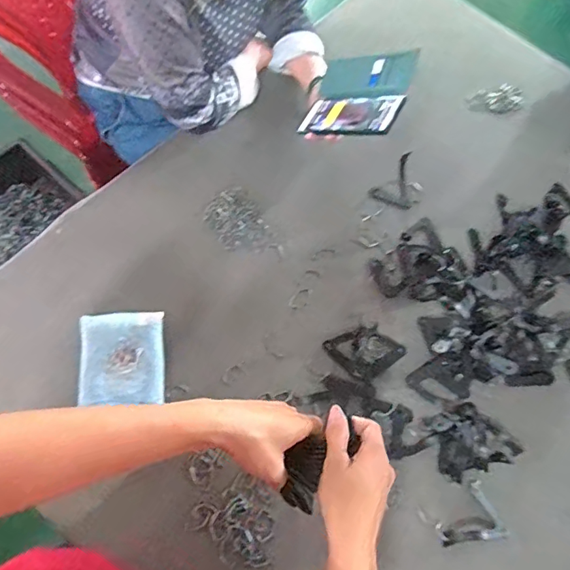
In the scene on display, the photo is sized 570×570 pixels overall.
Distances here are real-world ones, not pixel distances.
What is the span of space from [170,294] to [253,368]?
0.176 meters

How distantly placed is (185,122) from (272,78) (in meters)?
0.217

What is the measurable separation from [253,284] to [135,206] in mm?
240

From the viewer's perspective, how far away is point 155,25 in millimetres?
644

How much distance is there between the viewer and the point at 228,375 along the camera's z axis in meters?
0.681

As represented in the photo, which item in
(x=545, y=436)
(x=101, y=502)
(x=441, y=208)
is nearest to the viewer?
(x=101, y=502)

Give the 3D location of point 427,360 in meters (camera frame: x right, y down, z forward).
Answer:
(0.217, 0.116, 0.718)

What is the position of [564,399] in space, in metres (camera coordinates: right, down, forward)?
(0.423, 0.173, 0.720)

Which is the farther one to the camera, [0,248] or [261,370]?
[0,248]

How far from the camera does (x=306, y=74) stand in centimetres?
88.3

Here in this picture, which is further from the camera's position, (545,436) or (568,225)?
(568,225)

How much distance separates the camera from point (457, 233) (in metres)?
0.819

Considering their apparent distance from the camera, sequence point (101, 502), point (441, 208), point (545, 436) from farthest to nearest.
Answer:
point (441, 208) > point (545, 436) > point (101, 502)

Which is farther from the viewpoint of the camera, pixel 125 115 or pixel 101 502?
pixel 125 115

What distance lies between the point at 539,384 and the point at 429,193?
0.359 metres

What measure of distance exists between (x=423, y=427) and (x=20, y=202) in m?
0.850

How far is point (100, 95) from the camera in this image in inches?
35.50

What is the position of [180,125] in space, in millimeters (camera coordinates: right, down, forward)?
(-185, -281, 800)

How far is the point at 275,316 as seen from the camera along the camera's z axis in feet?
2.403

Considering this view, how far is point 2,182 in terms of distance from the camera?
0.915 metres

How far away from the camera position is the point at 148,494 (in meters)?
0.634

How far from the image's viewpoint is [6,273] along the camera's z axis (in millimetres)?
710

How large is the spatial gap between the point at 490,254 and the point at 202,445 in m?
0.616
